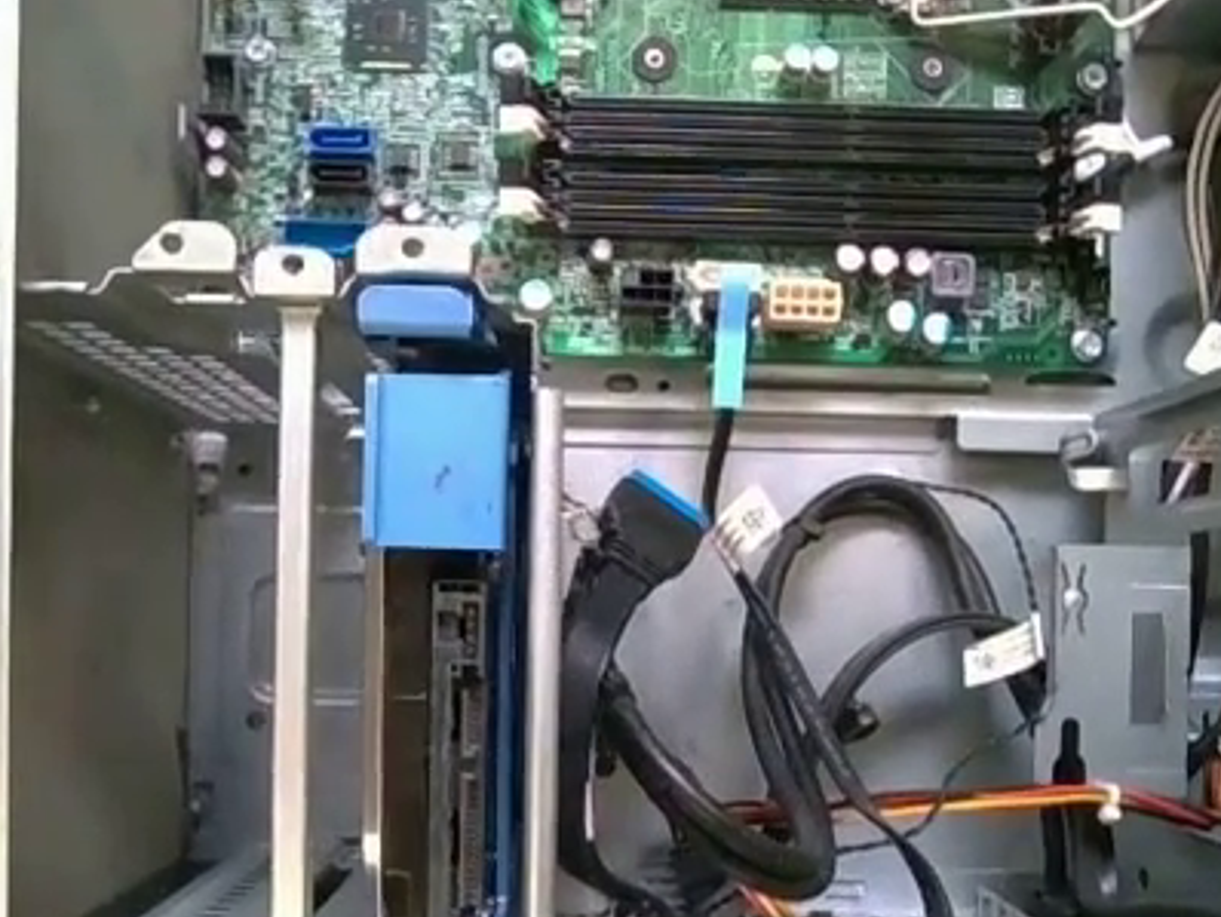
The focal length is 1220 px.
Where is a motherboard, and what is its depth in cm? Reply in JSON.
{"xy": [691, 136], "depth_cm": 31.7}
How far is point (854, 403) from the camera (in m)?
0.336
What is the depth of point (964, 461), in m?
0.340
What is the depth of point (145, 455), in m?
0.295
